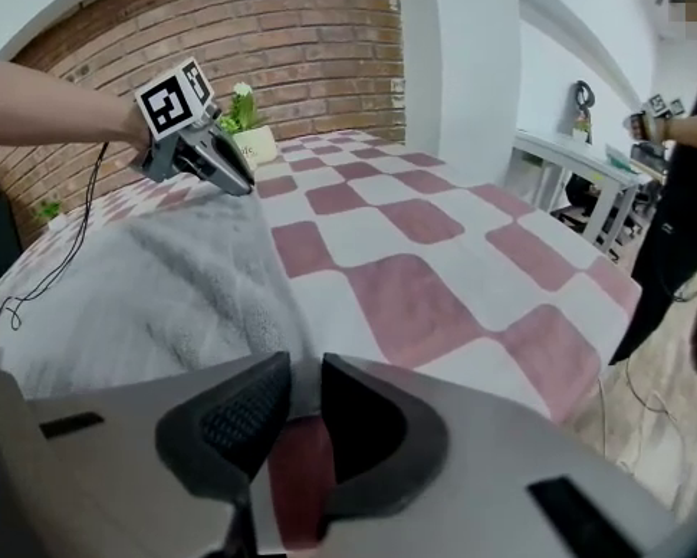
What's the z-distance of the point at (329, 104) from the camera?

23.1 inches.

Estimate how far the point at (342, 299) lies from the point at (322, 81) in the physical scene.

29.5 inches.

As seen in the photo, which lies farther from the camera: the point at (118, 314) or the point at (184, 130)?

The point at (184, 130).

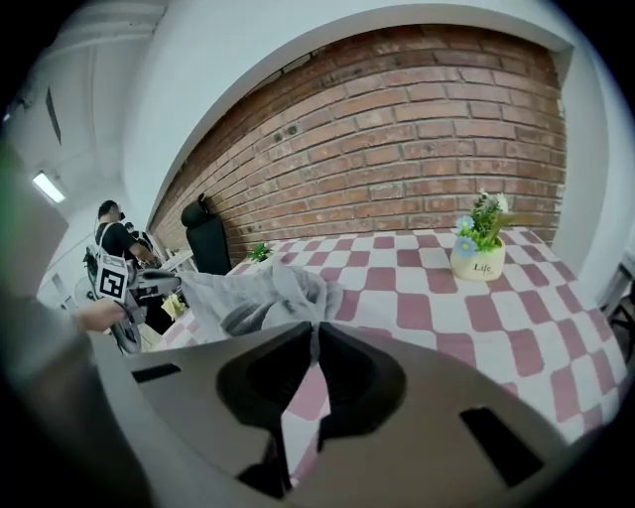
What's the z-distance of the point at (346, 130) from the camera?

16.1 inches.

Estimate how far the point at (413, 196) lies from the point at (414, 324) in the physical scene.

16.1 inches.

As seen in the photo, which lies farther from the camera: the point at (413, 196) or the point at (343, 212)?

The point at (343, 212).

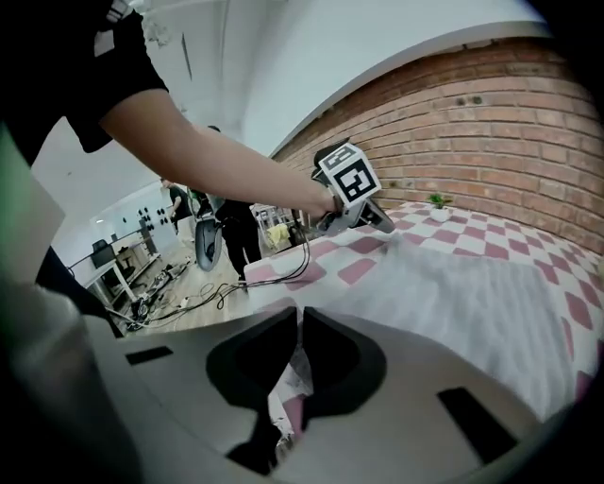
What's the z-distance of the point at (264, 304) from the camera?

8.7 inches.

Estimate how far the point at (285, 264) lies from the point at (230, 269) in the physical scene.

75.8 inches.

As seen in the photo, which lies farther from the camera: the point at (256, 281) or the point at (226, 117)?

The point at (226, 117).

